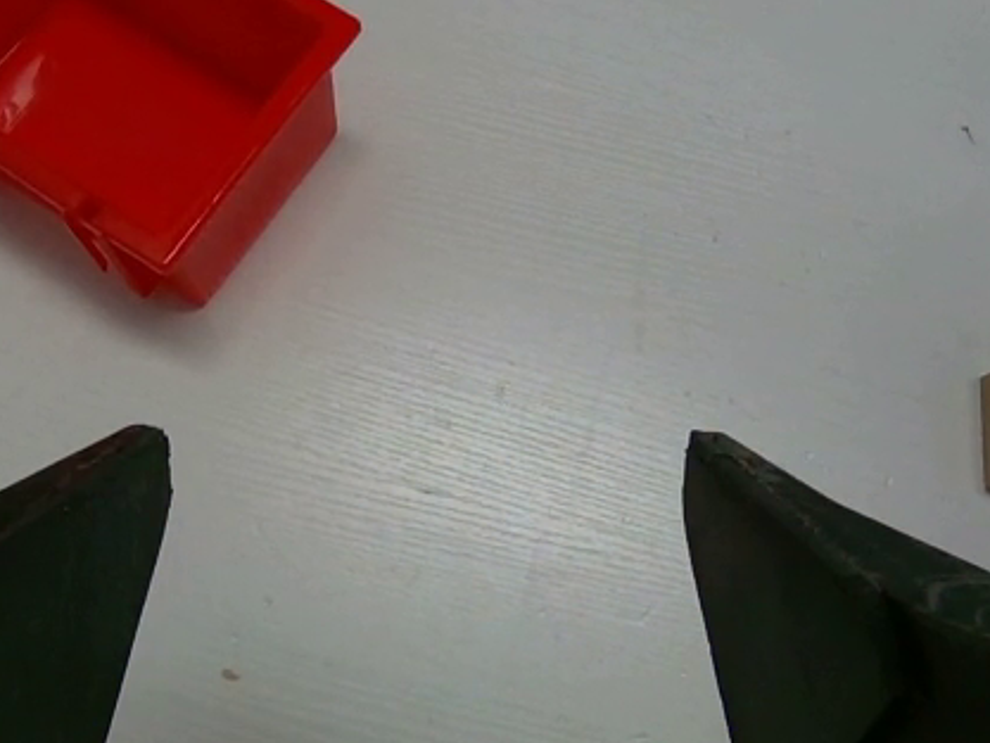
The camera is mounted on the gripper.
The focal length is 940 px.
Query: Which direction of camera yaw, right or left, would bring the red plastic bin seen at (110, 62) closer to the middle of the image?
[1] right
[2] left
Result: 2
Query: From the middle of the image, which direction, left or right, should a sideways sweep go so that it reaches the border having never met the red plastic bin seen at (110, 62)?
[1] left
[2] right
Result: 2
